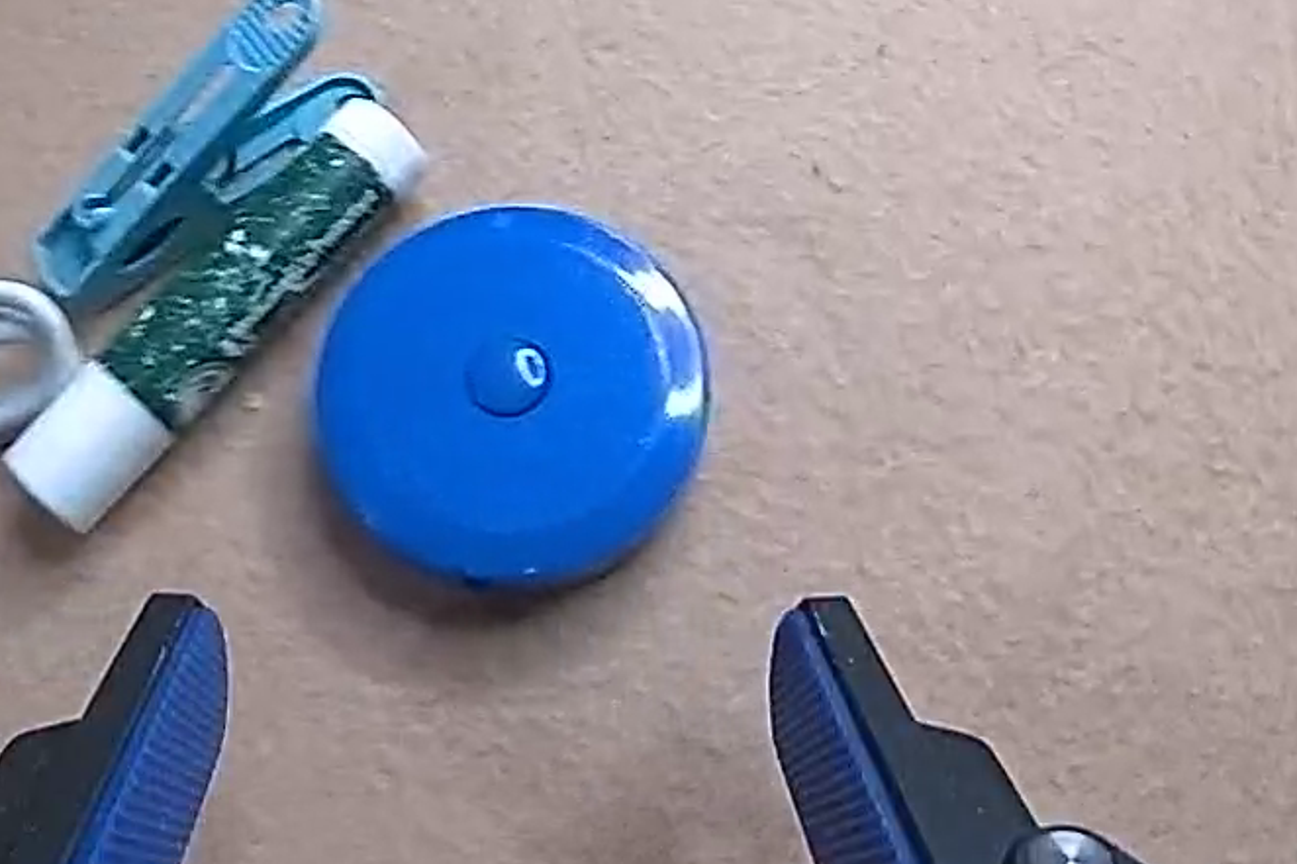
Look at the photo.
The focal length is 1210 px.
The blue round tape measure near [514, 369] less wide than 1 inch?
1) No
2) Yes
1
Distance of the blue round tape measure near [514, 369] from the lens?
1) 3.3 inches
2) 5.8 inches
2
